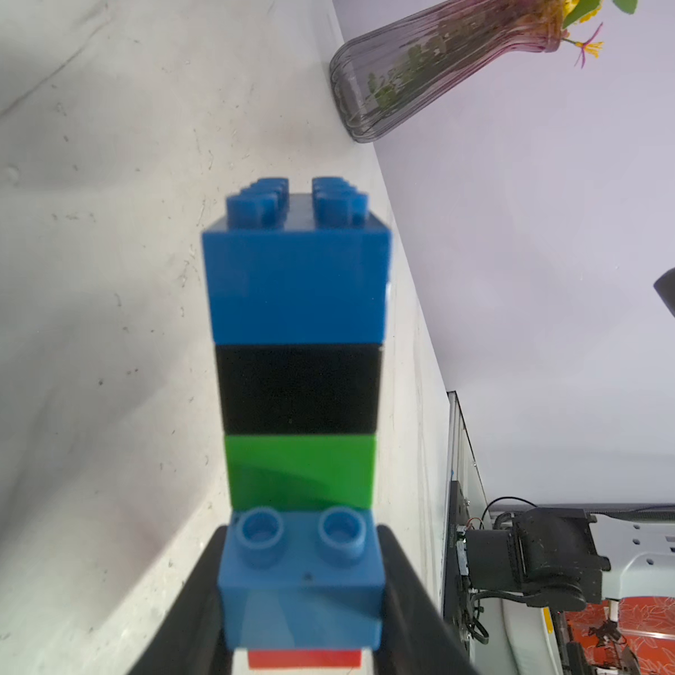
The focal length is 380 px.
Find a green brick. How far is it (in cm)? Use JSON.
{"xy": [286, 472], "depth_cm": 7.9}
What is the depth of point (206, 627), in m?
0.064
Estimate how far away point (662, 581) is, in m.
0.369
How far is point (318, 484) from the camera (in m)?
0.081
